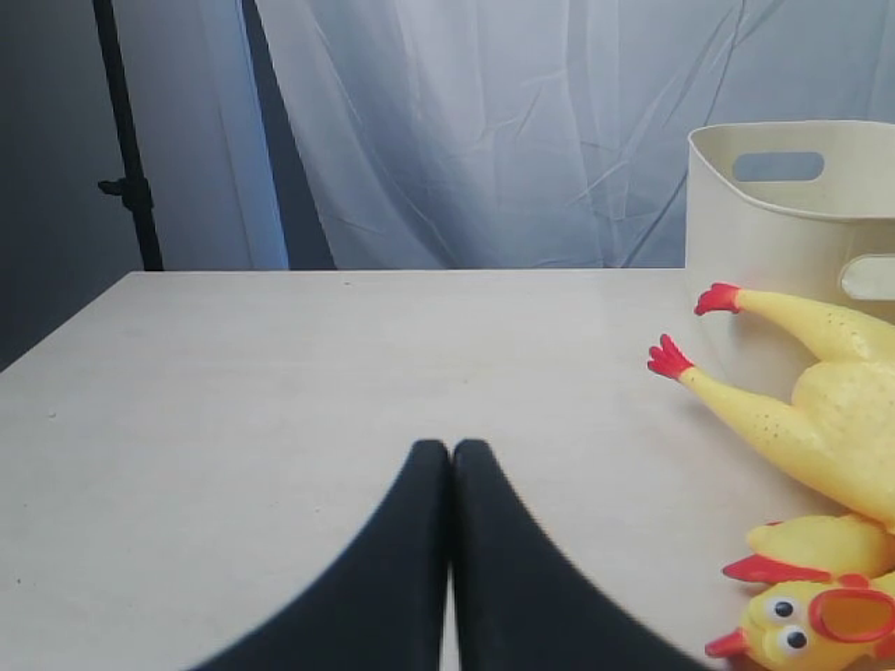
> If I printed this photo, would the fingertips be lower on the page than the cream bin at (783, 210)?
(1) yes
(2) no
(1) yes
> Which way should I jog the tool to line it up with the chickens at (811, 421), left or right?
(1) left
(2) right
(2) right
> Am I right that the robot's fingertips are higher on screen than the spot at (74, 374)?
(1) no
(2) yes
(1) no
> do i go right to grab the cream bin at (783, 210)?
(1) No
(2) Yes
(2) Yes
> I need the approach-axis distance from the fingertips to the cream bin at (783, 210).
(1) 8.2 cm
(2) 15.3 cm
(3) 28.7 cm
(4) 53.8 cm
(3) 28.7 cm
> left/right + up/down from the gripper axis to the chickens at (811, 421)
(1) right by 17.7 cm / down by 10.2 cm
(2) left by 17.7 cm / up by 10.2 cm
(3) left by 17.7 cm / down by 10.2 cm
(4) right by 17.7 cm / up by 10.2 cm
(1) right by 17.7 cm / down by 10.2 cm
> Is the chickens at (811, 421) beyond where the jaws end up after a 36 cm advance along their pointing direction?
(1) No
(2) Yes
(1) No
